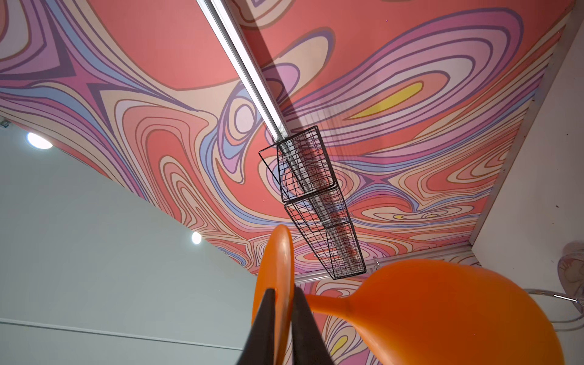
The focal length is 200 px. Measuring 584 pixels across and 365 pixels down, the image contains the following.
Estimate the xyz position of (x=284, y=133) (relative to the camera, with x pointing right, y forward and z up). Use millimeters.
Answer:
(8, 407, 92)

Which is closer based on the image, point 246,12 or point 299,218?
point 246,12

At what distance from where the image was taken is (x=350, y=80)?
14.89 inches

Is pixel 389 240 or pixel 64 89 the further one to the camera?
pixel 389 240

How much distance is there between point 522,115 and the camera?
1.384 feet

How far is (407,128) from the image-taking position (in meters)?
0.452

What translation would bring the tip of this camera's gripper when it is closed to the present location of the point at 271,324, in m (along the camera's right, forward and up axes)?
(-0.002, -0.024, 0.005)

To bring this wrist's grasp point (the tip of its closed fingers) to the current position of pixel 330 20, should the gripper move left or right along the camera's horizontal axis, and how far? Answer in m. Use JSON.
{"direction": "right", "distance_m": 0.079}

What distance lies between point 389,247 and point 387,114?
24.88 inches

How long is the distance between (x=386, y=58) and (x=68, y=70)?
54.9cm

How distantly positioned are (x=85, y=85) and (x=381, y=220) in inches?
33.39

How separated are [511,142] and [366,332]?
0.621 m

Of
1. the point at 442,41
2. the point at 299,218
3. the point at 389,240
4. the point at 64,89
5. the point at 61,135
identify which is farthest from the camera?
the point at 389,240

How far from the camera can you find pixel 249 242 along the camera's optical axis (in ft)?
2.748

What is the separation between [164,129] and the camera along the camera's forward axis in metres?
0.449

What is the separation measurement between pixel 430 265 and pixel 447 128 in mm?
460

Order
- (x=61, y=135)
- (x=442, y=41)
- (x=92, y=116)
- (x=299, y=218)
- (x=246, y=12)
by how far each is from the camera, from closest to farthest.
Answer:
(x=246, y=12), (x=442, y=41), (x=92, y=116), (x=61, y=135), (x=299, y=218)

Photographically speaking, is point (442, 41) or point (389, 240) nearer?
point (442, 41)

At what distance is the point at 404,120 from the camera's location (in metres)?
0.439

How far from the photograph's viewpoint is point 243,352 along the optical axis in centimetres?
6.1

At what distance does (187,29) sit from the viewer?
12.40 inches

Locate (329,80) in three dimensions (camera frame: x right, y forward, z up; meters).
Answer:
(0.091, 0.378, 0.178)

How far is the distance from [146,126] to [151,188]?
0.220 meters

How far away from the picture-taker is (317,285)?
1.006 m

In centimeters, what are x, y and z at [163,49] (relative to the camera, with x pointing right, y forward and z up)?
(-19.1, 33.4, 20.4)

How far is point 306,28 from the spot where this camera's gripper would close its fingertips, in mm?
360

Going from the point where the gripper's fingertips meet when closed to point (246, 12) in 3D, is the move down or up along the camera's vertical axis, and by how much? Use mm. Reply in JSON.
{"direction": "up", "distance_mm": 288}
